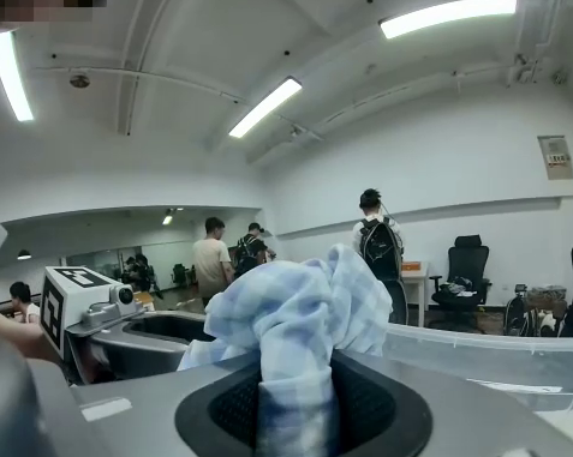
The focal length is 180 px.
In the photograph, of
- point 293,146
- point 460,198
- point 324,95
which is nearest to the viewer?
point 460,198

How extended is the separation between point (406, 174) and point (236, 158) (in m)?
3.24

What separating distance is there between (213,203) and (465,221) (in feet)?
13.13

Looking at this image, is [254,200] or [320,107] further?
[254,200]

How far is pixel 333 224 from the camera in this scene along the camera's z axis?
3.18m

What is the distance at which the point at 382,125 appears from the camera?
7.822ft

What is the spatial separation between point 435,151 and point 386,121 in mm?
857

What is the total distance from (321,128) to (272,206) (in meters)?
1.96

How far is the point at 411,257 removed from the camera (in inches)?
86.66

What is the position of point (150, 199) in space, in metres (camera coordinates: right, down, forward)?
(-2.176, -0.523, 2.629)

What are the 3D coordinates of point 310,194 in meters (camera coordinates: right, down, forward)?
(0.446, -0.642, 3.418)

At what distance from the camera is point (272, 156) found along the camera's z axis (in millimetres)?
3796

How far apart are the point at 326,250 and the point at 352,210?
0.92 meters

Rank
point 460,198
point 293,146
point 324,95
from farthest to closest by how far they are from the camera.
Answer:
point 293,146
point 324,95
point 460,198

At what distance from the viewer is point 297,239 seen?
3774 millimetres

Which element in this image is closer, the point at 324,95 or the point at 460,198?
the point at 460,198

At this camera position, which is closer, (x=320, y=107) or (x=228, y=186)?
(x=320, y=107)

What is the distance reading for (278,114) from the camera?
252.5cm

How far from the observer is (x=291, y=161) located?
369.6cm

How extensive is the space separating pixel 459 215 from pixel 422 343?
8.401ft

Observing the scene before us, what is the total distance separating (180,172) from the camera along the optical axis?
3.02m

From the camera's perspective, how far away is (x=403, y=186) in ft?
7.40

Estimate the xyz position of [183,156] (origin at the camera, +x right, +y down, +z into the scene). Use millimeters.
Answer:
(-1859, -1335, 3062)
